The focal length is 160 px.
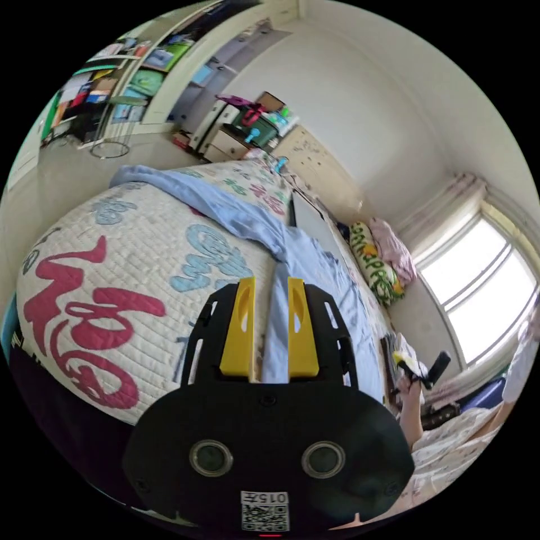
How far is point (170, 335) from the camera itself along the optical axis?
0.673 ft

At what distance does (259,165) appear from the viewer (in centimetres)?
142.7

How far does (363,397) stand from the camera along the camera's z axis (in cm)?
4.3

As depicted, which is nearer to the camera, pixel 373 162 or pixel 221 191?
pixel 221 191

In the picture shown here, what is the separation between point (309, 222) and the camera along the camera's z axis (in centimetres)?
121.3

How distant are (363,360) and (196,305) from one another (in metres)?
0.689

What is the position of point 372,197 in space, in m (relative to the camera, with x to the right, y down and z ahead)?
(1.959, -1.498, 2.485)

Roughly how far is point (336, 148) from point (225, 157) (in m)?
1.857

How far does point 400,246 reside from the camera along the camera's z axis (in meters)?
1.787

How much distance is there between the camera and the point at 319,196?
2.548 meters

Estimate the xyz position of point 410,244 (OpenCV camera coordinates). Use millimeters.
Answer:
(2392, -515, 2058)

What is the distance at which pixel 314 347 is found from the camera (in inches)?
2.76

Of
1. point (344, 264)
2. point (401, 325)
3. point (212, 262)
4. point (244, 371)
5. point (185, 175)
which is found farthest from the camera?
point (401, 325)

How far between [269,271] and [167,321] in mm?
337

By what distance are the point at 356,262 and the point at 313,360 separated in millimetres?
2381

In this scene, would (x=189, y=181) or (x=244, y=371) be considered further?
(x=189, y=181)

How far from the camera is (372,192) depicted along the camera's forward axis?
2417 mm

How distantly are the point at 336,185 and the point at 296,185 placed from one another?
923 mm

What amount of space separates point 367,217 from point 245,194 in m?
2.904

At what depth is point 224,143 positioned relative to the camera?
1663mm

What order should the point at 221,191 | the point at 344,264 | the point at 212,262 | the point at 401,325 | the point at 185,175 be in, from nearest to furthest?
the point at 212,262, the point at 185,175, the point at 221,191, the point at 344,264, the point at 401,325

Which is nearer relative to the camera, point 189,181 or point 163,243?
point 163,243

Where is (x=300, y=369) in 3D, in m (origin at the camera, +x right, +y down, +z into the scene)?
(0.013, 0.042, 0.062)
